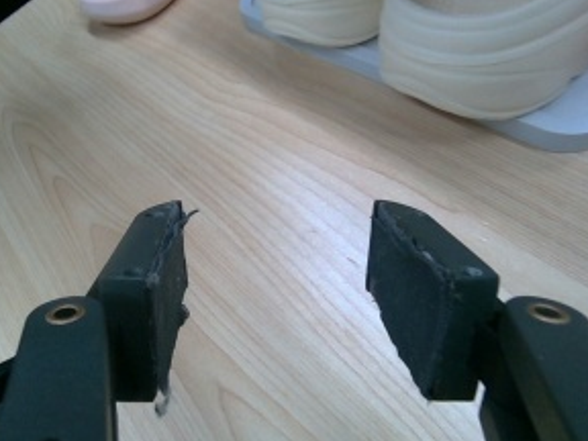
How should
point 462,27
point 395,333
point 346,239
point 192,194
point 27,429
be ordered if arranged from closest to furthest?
point 27,429
point 395,333
point 462,27
point 346,239
point 192,194

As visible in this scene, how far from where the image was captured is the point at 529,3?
174 millimetres

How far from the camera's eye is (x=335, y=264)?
208mm

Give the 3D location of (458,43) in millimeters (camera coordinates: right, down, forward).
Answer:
(65, -70, 183)

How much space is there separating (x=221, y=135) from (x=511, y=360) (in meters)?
0.223

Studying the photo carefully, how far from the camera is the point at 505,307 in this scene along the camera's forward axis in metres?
0.074

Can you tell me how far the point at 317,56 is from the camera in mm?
281

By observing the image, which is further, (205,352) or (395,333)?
(205,352)

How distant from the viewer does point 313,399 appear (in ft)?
0.590

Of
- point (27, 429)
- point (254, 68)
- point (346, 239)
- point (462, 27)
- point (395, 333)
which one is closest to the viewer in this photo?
point (27, 429)

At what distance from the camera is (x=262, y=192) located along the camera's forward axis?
237 millimetres

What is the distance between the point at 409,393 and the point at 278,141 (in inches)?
5.70

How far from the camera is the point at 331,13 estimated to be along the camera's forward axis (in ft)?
0.782

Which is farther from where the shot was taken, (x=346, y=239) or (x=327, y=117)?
(x=327, y=117)

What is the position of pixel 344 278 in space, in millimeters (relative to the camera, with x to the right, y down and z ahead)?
(22, 26, 203)

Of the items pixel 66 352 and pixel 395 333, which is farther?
pixel 395 333

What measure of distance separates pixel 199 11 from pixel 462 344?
1.114 feet

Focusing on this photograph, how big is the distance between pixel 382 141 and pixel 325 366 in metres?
0.118

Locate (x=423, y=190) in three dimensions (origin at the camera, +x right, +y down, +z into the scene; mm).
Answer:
(60, -14, 217)

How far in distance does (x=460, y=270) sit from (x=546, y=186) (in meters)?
0.156

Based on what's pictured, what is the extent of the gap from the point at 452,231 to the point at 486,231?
1.4 centimetres

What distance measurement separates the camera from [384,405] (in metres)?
0.174

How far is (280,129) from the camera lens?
0.845 ft
